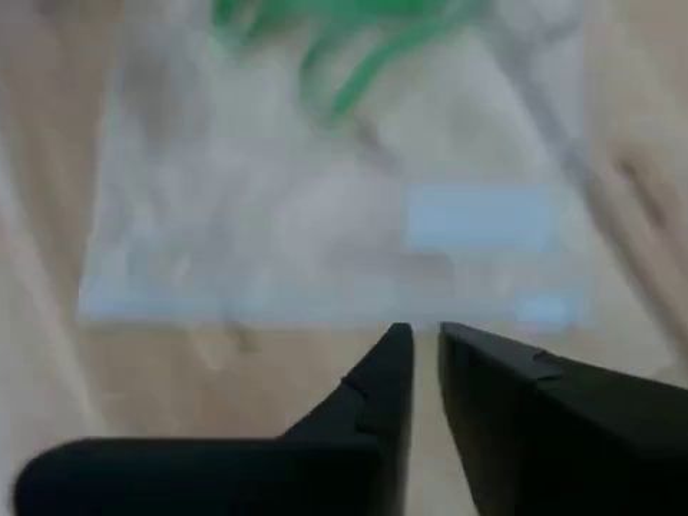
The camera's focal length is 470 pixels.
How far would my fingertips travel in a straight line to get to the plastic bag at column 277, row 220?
Around 71 millimeters
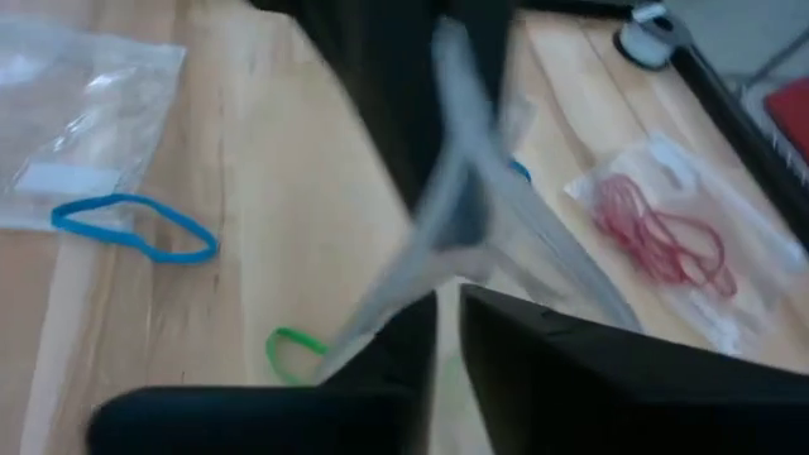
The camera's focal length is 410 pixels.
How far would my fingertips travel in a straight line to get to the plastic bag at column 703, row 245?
Around 308 millimeters
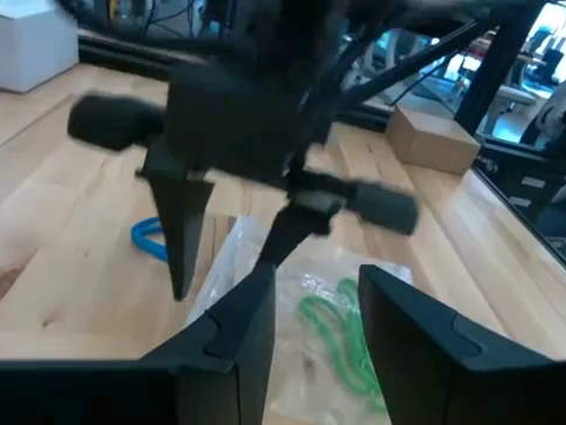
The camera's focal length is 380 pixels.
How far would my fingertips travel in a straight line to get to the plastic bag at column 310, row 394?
Around 138 millimeters
